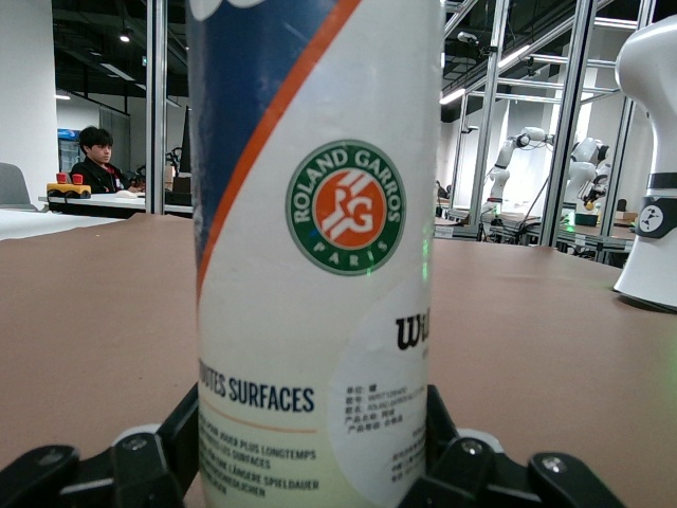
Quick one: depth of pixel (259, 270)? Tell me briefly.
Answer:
Roughly 3.9 inches from the viewpoint.
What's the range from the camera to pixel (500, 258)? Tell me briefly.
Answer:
About 35.7 inches from the camera.
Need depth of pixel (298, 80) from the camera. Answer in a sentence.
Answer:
I'd say 3.6 inches.
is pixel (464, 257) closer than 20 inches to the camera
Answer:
No.
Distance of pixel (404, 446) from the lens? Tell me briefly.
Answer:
4.5 inches.
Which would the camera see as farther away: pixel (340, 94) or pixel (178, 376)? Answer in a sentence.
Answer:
My answer is pixel (178, 376).
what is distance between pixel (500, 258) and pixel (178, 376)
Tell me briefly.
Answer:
Straight line: 31.2 inches.
